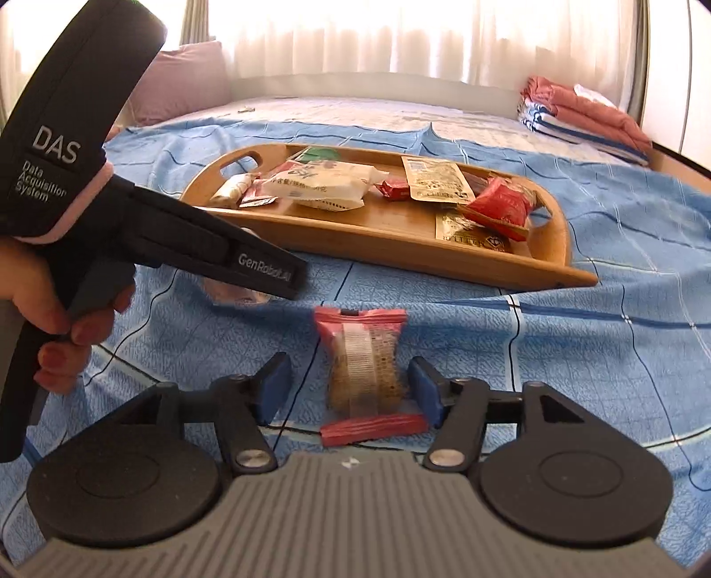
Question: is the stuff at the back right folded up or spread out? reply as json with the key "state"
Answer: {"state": "folded"}

Question: Say whether the mauve pillow located at (187, 85) is located less than 220 cm from the camera that shot this.
Answer: yes

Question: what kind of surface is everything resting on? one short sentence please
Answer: it's all on a rumpled blue cloth with a checked line pattern.

Question: From the camera, how far is the blue checked bedsheet located at (600, 356) (cm)? Digits only.
Answer: 16.3

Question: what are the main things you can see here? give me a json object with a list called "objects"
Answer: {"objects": ["wooden tray", "small packets", "pillow", "blue checked cloth", "pile of bedding", "curtains", "black gripper", "hand"]}

Question: Tell me which of the tray located at (400, 262) and the point at (238, 329) sits nearer to the lens.
Answer: point at (238, 329)

Question: Tell me how far into the scene the point at (421, 71) sits, measured from the camera. Use cm. Digits only.
Answer: 130.1

